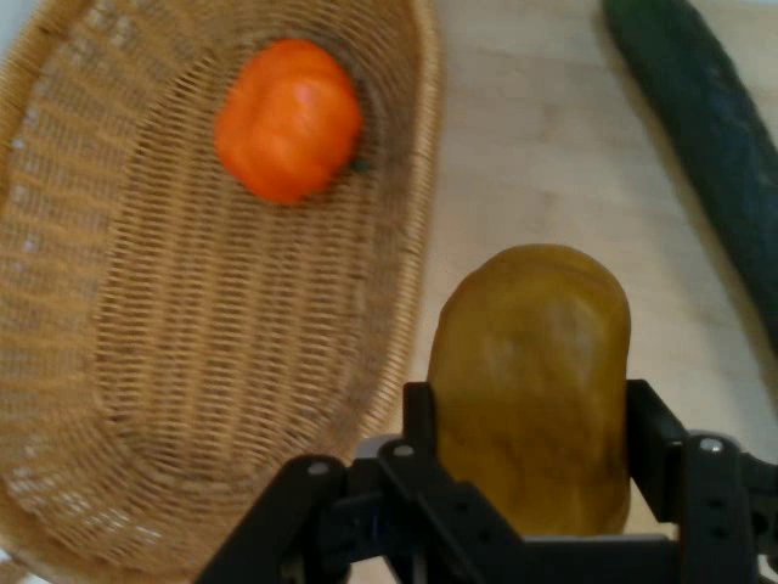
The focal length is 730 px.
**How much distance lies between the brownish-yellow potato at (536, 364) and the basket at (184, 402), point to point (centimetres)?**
about 29.0 centimetres

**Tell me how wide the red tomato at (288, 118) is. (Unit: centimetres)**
about 7.1 centimetres

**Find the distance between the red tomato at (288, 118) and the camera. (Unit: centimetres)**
about 35.4 centimetres

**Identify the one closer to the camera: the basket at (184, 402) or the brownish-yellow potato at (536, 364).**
the brownish-yellow potato

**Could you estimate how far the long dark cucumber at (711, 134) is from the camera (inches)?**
about 13.2 inches

